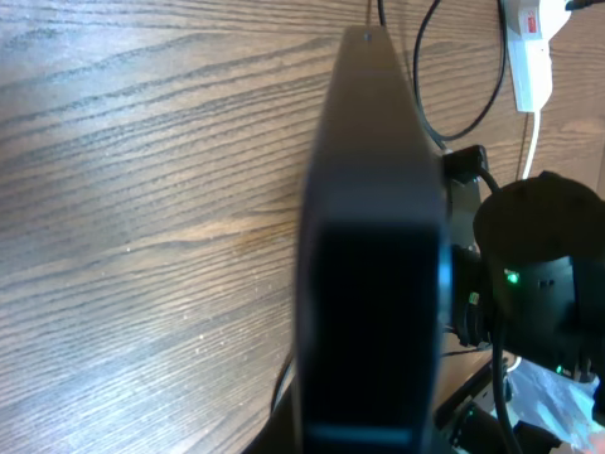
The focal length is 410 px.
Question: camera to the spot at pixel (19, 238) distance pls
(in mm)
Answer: It's about 224 mm away.

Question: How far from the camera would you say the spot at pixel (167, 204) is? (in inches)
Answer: 11 in, roughly.

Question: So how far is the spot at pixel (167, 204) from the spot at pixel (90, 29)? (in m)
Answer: About 0.10 m apart.

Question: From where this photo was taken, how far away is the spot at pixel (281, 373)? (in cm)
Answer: Close to 37 cm.

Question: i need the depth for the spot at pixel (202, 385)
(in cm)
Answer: Depth: 32 cm.

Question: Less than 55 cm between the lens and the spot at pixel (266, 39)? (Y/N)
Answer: Y

